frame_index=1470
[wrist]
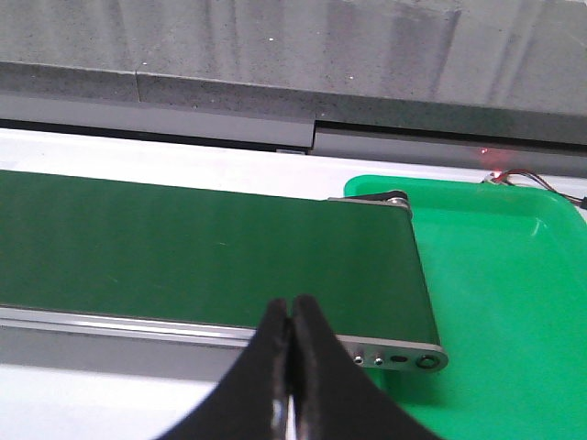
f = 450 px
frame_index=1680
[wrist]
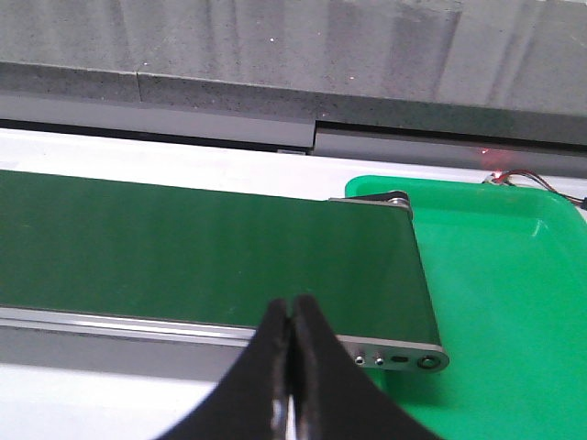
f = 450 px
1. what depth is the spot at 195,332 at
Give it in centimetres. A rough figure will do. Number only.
31
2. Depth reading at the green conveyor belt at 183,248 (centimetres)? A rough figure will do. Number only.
36
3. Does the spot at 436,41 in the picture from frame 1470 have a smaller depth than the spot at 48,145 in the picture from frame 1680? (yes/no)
No.
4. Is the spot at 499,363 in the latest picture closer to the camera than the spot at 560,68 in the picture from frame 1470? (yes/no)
Yes.
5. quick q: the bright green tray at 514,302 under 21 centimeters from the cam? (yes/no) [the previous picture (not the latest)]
No.
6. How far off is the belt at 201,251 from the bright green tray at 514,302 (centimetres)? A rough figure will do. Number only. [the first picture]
30
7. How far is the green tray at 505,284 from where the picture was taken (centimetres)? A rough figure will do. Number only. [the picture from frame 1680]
45
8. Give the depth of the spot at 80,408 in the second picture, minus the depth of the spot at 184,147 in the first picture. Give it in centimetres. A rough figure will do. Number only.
-28
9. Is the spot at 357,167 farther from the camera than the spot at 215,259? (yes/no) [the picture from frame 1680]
Yes.
